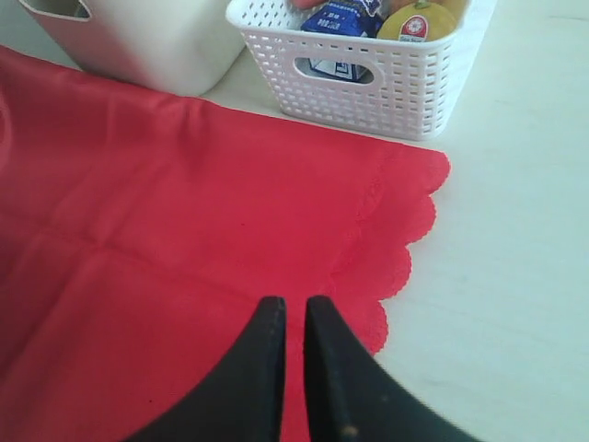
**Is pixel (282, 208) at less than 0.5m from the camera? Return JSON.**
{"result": true}

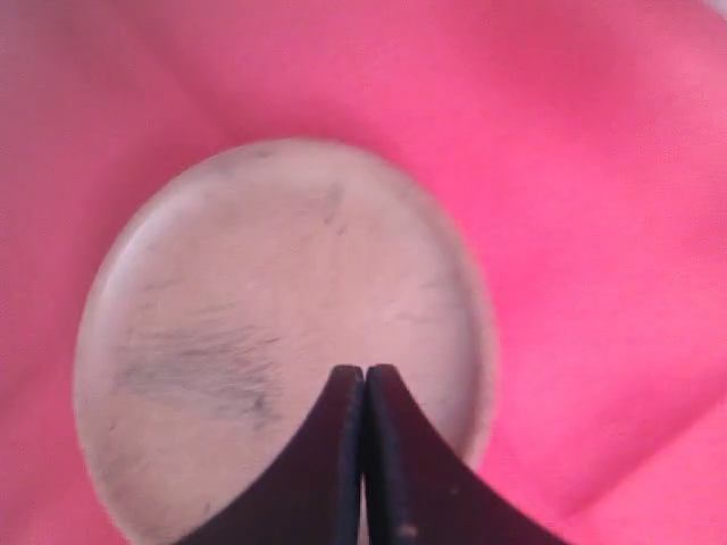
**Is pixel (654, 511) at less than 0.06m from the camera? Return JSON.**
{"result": false}

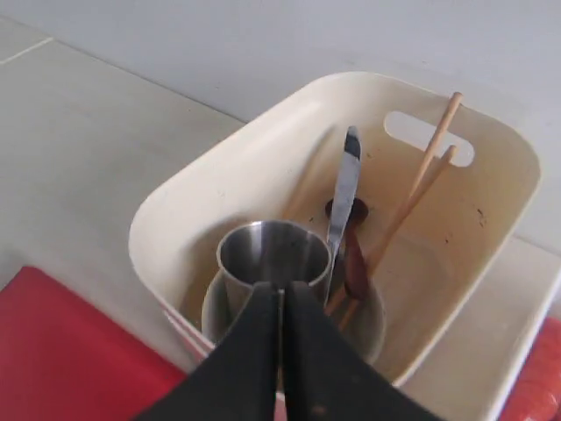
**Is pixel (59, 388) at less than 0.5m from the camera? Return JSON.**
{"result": true}

